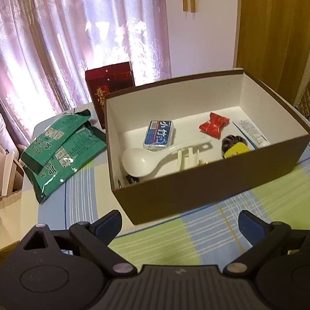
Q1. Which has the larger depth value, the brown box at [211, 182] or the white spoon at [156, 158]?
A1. The white spoon.

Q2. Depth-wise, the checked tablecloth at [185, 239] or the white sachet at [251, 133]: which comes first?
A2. The checked tablecloth.

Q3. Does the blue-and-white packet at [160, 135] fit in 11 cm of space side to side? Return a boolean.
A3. True

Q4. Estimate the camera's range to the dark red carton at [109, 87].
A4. About 39 cm.

